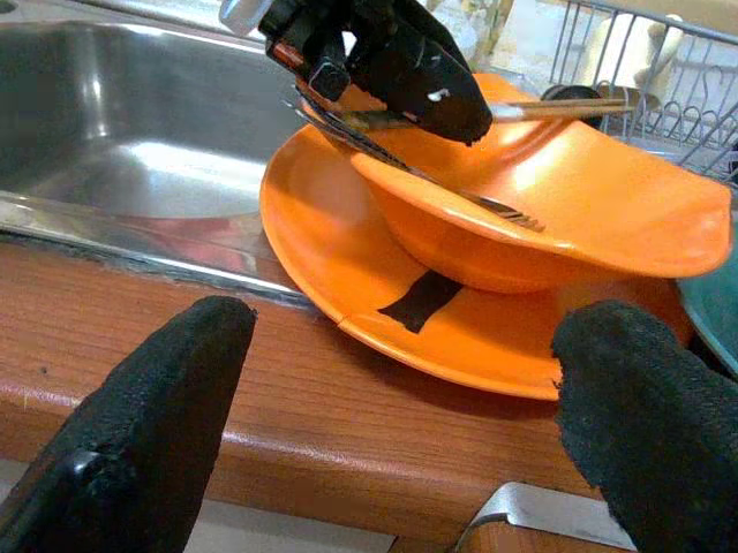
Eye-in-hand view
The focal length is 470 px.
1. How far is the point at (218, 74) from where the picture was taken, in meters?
Roughly 0.518 m
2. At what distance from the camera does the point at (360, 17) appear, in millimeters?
Roughly 174 mm
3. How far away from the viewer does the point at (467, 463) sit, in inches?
Roughly 5.6 in
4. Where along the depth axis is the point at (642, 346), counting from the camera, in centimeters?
Roughly 7.6 cm
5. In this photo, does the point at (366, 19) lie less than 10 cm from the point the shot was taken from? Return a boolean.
False
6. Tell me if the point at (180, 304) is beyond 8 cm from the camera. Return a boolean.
True
